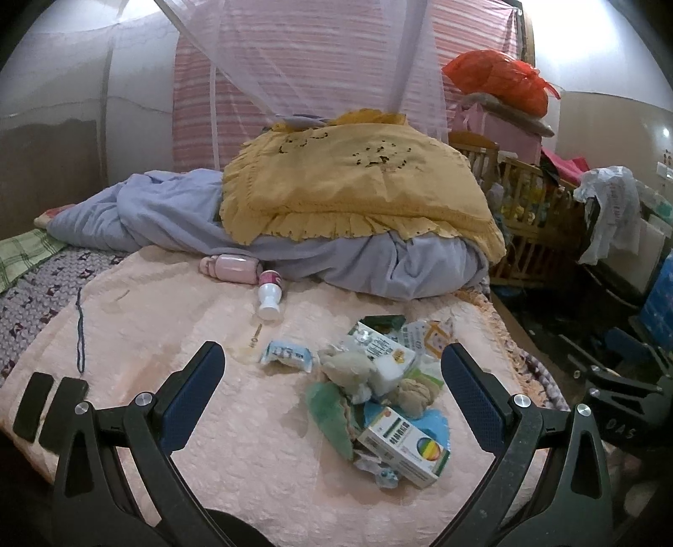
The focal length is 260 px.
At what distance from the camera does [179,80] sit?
3.446 feet

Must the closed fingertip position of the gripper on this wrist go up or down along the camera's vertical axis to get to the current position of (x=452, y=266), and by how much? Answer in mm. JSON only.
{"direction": "up", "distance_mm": 50}

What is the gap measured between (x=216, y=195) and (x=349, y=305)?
1.521 feet

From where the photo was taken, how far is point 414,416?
0.288 m

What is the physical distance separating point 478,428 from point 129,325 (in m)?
0.581

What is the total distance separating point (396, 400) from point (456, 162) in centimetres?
57.4

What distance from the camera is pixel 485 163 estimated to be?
90.1 centimetres

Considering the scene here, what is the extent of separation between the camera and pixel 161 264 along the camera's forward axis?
0.604 meters

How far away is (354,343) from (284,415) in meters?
0.160

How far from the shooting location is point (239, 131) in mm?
1280

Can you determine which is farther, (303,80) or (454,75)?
(454,75)

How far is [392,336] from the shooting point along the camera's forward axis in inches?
17.30

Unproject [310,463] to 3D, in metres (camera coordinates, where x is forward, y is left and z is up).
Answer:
(0.252, 0.027, -0.229)

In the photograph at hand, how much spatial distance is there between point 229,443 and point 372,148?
62.1 cm

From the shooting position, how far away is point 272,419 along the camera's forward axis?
304mm

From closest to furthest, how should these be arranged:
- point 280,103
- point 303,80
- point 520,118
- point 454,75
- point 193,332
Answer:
point 193,332
point 303,80
point 280,103
point 520,118
point 454,75

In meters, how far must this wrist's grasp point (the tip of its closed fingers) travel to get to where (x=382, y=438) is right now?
0.180

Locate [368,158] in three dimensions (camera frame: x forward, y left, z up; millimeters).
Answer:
(531, -79, 257)

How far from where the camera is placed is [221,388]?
0.336 m

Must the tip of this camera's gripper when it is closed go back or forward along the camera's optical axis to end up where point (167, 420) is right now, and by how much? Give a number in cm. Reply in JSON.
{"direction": "back", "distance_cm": 7.3}

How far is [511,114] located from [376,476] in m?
1.498

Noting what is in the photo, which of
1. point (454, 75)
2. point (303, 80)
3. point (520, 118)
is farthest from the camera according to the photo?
point (454, 75)

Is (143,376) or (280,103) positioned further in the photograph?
(280,103)

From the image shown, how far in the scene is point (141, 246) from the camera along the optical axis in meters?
0.653

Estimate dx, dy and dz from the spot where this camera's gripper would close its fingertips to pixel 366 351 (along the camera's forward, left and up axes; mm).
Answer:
(259, -52, -84)

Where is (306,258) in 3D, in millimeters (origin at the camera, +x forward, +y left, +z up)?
(553, 56, 35)
